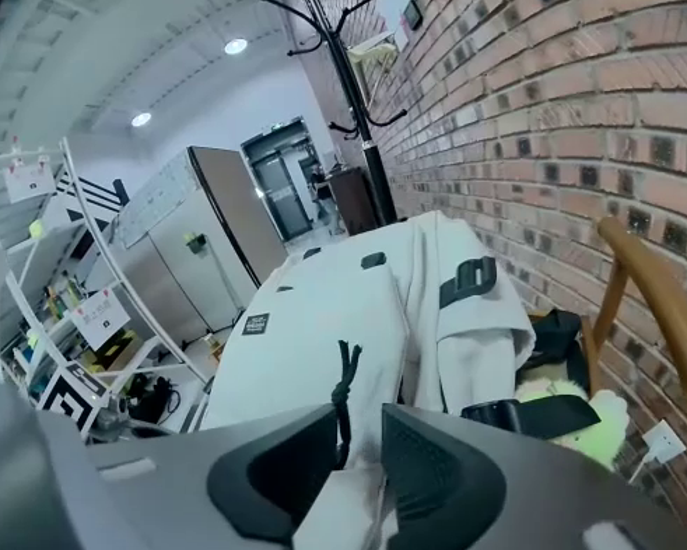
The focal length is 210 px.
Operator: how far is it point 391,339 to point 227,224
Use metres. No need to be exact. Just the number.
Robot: 2.21
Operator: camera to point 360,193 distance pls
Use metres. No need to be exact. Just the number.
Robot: 2.67
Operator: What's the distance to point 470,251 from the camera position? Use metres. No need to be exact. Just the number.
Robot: 0.17
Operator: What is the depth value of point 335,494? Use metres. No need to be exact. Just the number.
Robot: 0.09
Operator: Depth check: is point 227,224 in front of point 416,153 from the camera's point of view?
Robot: nope
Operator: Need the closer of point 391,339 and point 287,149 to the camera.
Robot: point 391,339
